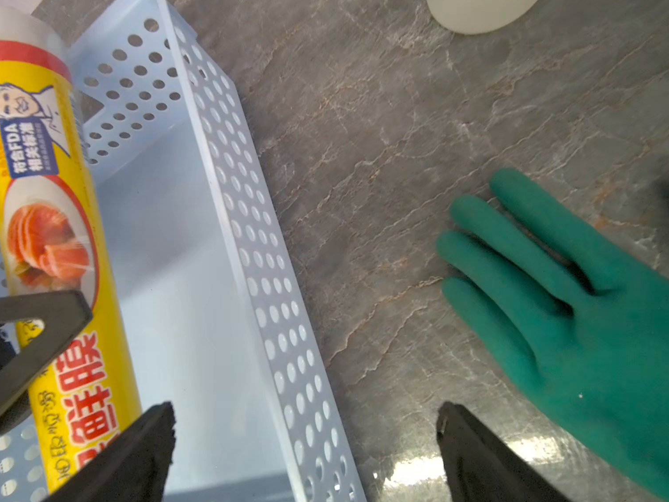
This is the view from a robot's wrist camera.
TCP centering move for the green glove located at (x=611, y=319) (millimetres; use signs: + is left and down) = (-136, -6)
forward distance from the fingertips along the gripper's axis to the green glove located at (x=611, y=319) (millimetres) = 45
